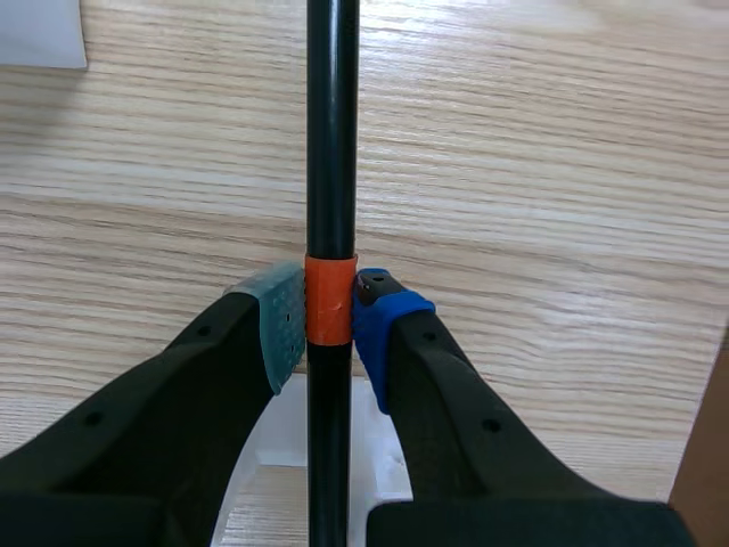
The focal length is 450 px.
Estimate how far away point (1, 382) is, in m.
0.18
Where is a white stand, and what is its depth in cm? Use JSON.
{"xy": [285, 431], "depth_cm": 18.0}
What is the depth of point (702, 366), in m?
0.20
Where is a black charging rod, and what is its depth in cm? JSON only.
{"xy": [332, 137], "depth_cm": 9.7}
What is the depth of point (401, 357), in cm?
8.6
